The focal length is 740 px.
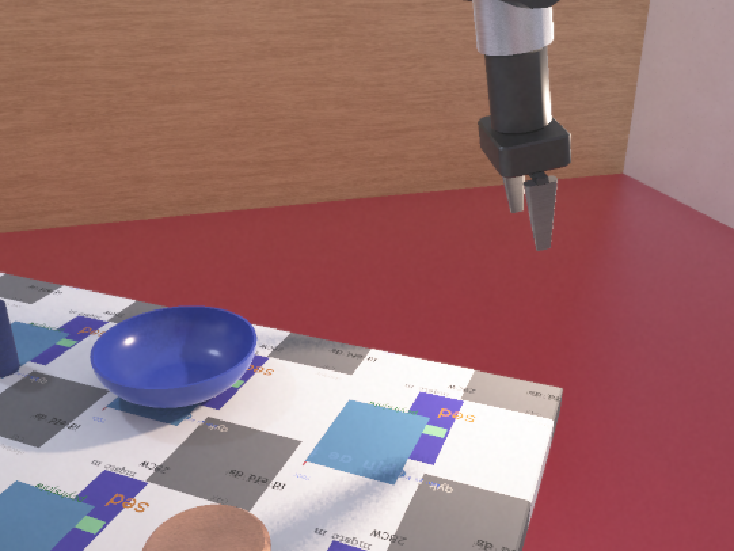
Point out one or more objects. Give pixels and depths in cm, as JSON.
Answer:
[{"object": "bowl", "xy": [174, 356], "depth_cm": 75.5}]

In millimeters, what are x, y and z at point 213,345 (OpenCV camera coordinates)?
(-158, 72, 760)

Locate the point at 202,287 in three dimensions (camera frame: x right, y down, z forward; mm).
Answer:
(-609, 43, 2731)

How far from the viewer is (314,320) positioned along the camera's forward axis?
8.198 ft

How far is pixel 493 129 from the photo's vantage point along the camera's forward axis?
0.633 metres

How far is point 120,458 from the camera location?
0.618m

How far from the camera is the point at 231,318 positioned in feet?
2.481

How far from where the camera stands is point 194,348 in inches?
29.98

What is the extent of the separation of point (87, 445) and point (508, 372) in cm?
172.1

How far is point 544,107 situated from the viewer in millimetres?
603

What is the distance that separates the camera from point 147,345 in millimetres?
752

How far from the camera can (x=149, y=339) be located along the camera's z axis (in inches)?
29.75
